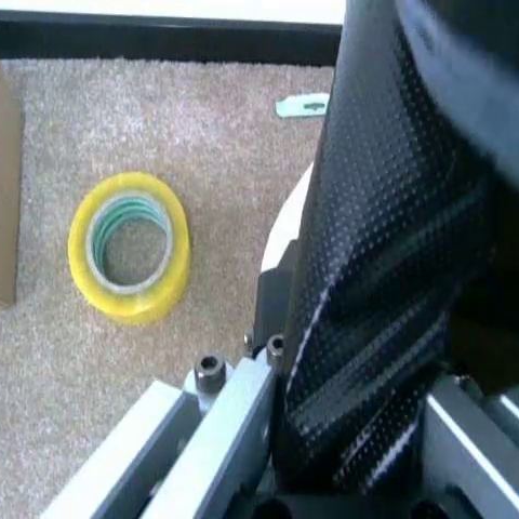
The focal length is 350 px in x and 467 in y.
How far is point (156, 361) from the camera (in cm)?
37.8
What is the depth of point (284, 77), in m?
0.499
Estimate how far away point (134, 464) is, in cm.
6.5
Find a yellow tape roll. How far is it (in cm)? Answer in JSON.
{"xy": [123, 197], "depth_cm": 37.7}
